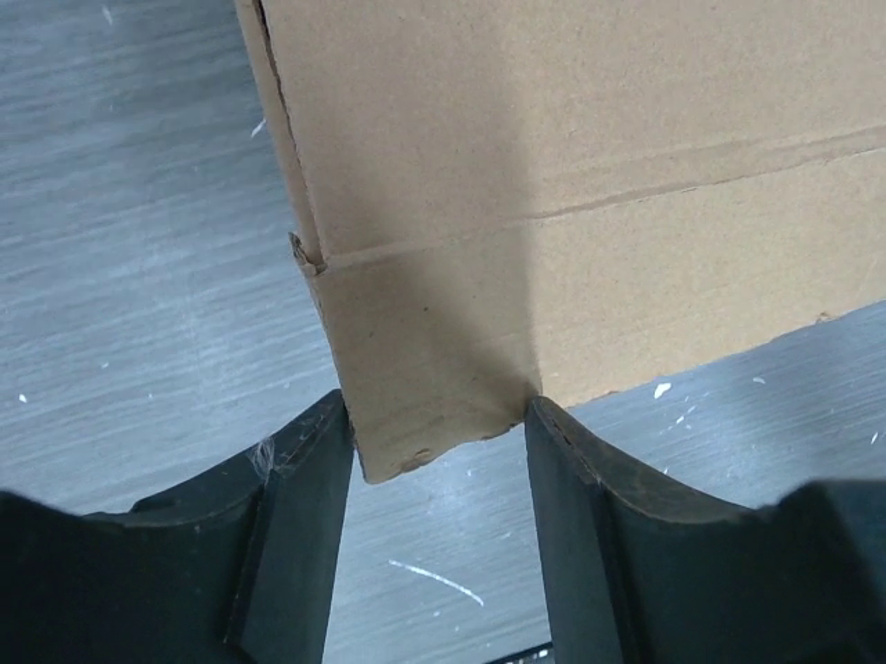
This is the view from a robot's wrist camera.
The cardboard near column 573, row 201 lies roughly 0.063 meters from the fingertips.
